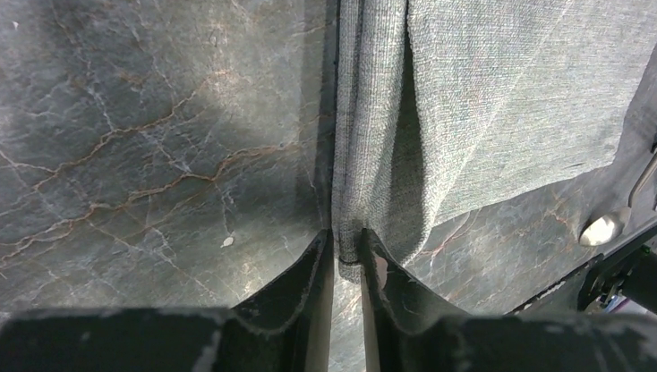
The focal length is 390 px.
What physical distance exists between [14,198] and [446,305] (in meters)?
0.107

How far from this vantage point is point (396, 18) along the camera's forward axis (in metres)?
0.126

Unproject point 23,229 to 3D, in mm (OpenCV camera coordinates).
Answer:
(-79, 11, 104)

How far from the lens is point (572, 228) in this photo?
313 millimetres

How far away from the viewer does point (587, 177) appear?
0.940ft

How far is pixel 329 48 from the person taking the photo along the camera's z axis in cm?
12.7

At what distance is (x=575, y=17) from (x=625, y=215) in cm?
22.9

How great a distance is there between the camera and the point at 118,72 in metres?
0.100

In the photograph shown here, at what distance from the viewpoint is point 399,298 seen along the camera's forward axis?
0.081 meters

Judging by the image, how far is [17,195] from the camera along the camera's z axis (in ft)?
0.328

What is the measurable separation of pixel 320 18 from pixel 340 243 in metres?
0.083

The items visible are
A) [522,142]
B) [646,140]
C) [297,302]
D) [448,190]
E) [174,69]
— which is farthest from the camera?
[646,140]

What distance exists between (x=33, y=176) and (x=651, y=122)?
16.06 inches

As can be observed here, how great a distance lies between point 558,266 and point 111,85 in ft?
1.192

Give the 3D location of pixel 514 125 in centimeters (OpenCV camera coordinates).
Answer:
(9.7, -3.2, 19.7)

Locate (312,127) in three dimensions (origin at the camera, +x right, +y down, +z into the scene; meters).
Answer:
(-0.005, -0.021, 0.137)

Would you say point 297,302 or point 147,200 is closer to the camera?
point 297,302

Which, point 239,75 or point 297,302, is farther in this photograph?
point 239,75

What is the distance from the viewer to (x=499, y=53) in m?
0.163

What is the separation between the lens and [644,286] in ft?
1.340

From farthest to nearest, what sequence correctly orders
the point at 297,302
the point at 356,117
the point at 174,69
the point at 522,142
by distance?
the point at 522,142
the point at 356,117
the point at 174,69
the point at 297,302
